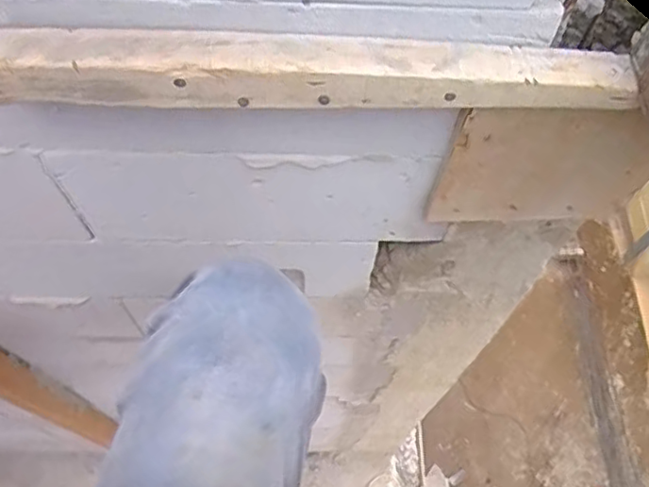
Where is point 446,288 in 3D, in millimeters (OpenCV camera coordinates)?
(195, 72, 948)

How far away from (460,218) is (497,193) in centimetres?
6.4

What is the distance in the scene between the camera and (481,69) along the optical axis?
475 mm

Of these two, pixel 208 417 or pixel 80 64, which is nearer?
pixel 208 417

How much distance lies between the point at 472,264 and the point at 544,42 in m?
0.427

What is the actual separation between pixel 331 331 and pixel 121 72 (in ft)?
2.405

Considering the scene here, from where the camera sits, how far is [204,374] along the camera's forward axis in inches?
13.30

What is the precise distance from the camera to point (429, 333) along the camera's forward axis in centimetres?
112.8

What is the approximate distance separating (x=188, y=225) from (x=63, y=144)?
0.618ft

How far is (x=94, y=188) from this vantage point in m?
0.698

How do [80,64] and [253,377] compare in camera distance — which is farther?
[80,64]

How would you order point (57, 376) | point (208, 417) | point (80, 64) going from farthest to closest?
point (57, 376) > point (80, 64) > point (208, 417)

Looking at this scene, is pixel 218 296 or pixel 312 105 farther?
pixel 312 105

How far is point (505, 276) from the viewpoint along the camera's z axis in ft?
2.960

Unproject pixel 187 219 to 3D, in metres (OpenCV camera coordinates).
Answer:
(-0.171, -0.030, 0.754)

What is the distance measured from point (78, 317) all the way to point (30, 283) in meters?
0.136

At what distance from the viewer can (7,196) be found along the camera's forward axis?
716mm

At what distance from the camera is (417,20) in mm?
466

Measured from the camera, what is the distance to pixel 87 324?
1.057m

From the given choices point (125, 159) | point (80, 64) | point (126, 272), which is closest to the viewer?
point (80, 64)

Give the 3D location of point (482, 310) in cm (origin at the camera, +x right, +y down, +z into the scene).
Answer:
(27.3, 11.7, 102.3)

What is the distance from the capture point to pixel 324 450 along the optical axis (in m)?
2.377

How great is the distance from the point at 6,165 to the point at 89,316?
0.428m
